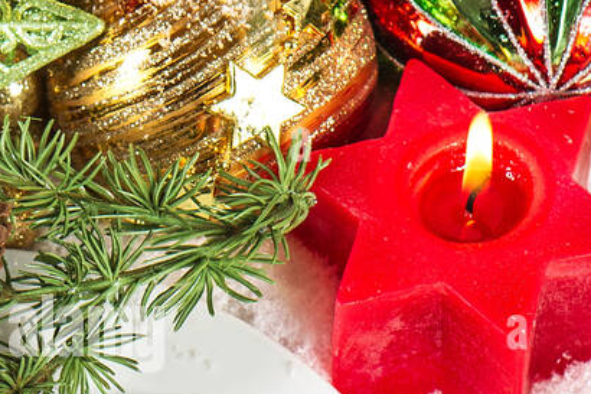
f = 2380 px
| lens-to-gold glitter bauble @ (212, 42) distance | 669 millimeters |
